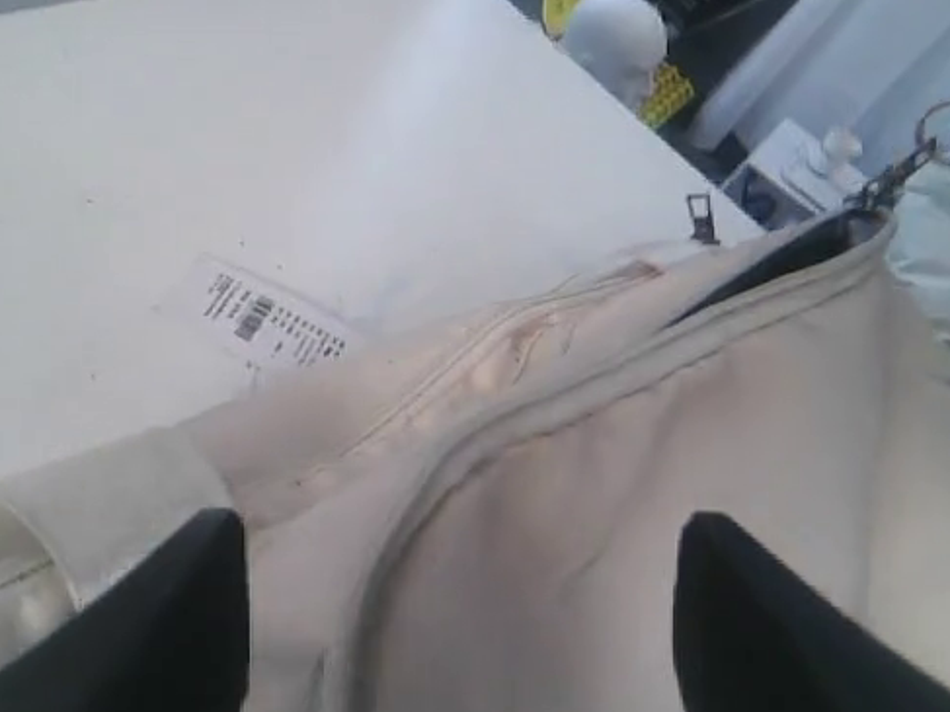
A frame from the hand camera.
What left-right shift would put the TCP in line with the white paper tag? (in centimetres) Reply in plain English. The lateral shift required before the jaws line up with the white paper tag is 10.8 cm to the left.
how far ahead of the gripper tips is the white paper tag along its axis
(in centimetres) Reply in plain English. Ignoring sideways offset, the white paper tag is ahead of the fingertips along the gripper's axis by 37.2 cm.
